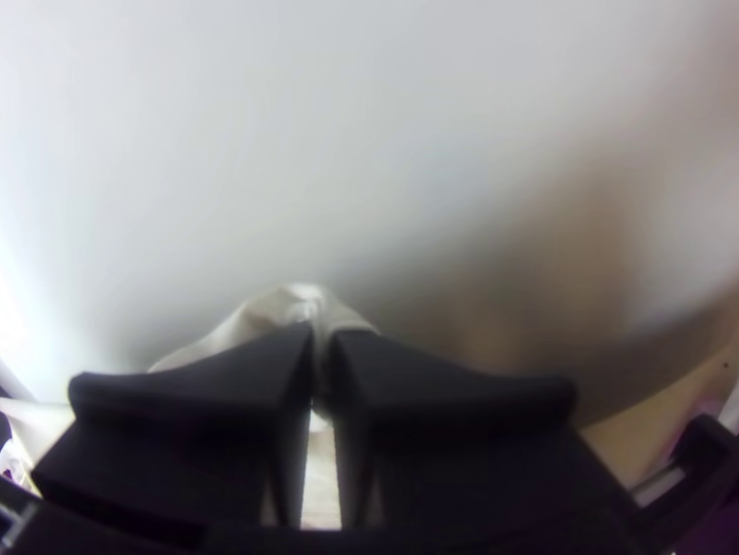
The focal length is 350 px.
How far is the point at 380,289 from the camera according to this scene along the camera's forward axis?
0.245 metres

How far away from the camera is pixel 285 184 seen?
0.666ft

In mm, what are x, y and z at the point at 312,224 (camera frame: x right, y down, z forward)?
(-35, -33, 216)

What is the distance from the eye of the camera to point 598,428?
0.284 m

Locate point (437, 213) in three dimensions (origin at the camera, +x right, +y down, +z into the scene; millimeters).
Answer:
(44, -40, 220)

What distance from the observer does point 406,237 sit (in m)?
0.226

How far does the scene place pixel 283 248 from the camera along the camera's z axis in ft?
0.728

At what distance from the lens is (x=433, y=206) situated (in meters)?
0.218

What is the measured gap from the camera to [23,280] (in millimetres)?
211

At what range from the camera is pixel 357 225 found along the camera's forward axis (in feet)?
0.721

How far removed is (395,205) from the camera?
0.216 meters

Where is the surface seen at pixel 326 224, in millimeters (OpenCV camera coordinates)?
(-26, -33, 217)
